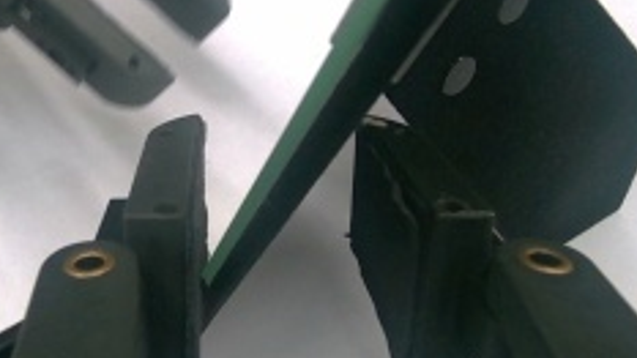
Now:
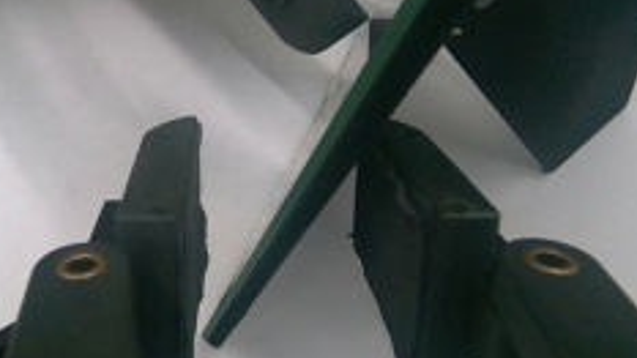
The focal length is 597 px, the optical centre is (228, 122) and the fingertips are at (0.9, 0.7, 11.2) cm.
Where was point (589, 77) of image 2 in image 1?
[577, 174]
